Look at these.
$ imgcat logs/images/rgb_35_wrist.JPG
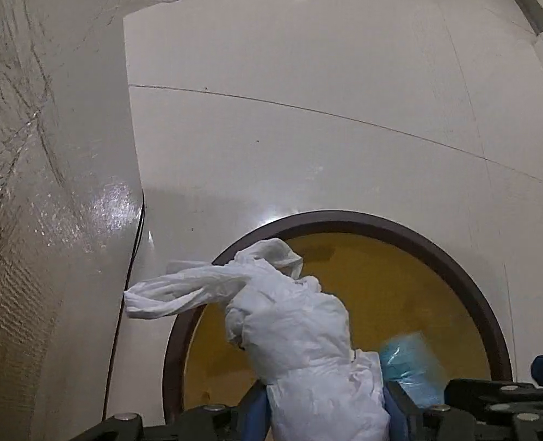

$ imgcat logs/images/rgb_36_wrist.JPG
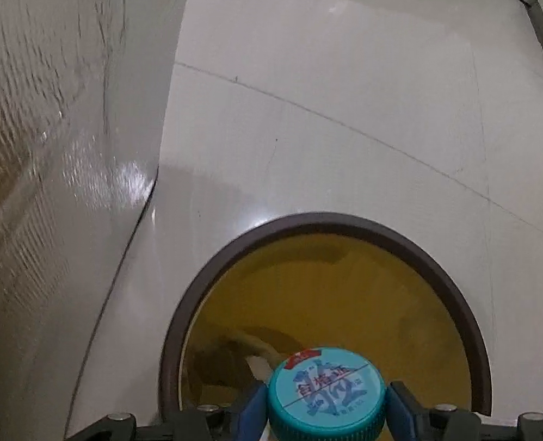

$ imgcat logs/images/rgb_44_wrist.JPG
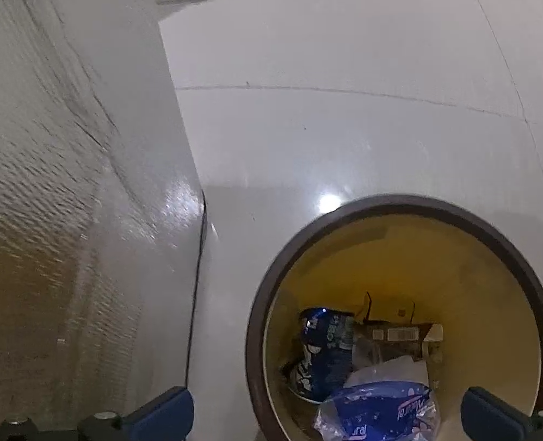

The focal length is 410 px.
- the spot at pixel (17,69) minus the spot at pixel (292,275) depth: -17.6 centimeters.
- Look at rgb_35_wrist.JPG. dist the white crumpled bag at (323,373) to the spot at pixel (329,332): 1.4 centimeters.
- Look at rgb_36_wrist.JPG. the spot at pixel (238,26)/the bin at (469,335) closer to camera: The bin at (469,335).
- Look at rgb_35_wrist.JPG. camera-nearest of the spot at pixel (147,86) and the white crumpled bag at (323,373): The white crumpled bag at (323,373).
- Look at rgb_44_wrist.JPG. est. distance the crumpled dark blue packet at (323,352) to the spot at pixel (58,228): 32.1 centimeters.
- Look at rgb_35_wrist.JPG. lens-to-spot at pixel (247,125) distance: 66.2 centimeters.
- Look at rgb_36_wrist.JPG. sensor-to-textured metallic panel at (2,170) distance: 12.7 centimeters.
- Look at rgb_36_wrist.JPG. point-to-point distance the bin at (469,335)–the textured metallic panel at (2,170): 32.3 centimeters.
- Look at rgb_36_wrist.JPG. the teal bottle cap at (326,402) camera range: 12.4 centimeters.
